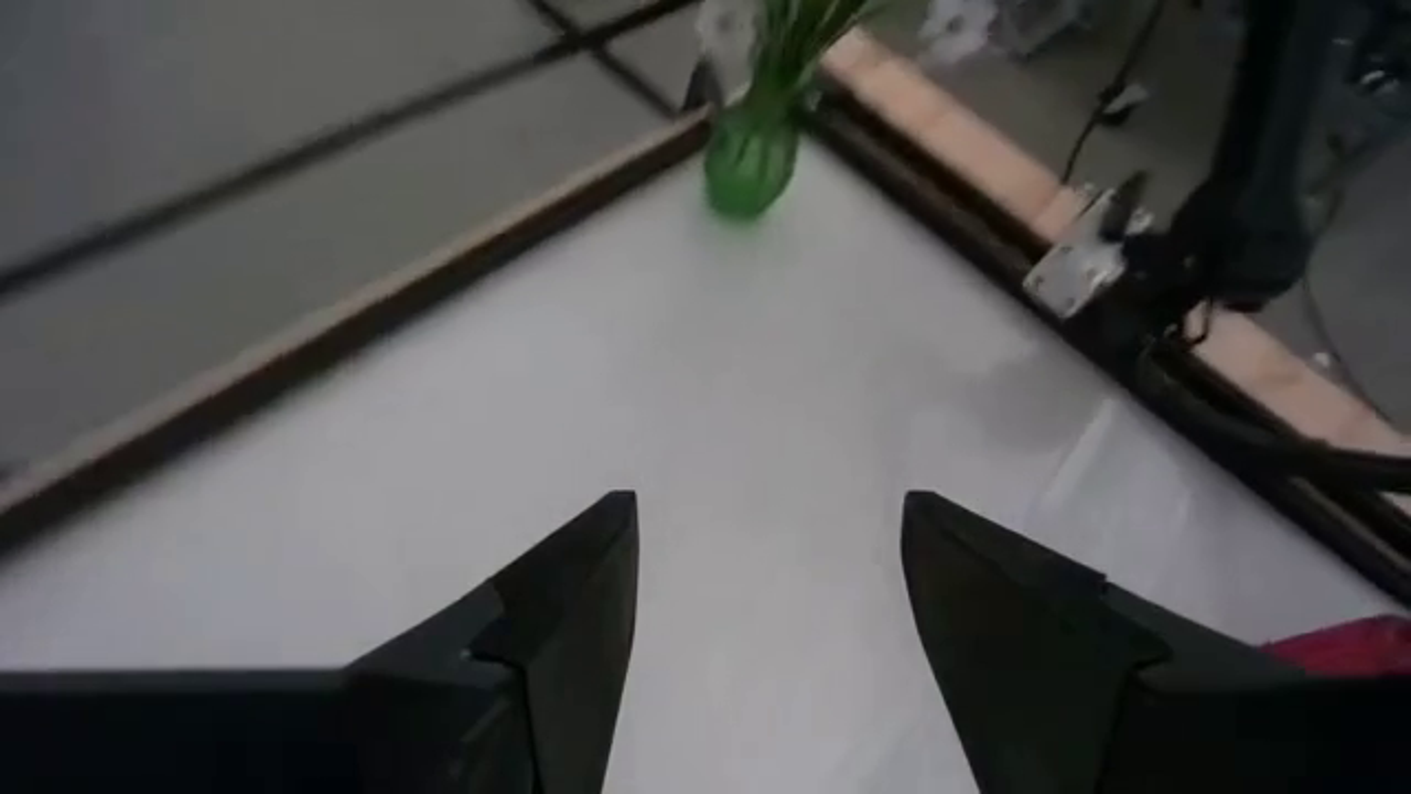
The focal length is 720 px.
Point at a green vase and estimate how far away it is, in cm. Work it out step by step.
Location: (752, 153)
Endpoints: (707, 149), (795, 160)
Size in the image = √((795 − 707)² + (160 − 149)²) = 89 px
Real size ≈ 7.0 cm
Distance from the camera = focal length × real size / size in the image = 720 × 7.0 / 89 = 56.6 cm
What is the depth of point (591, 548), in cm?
8.3
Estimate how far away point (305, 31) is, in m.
1.792
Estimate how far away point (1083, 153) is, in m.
2.208
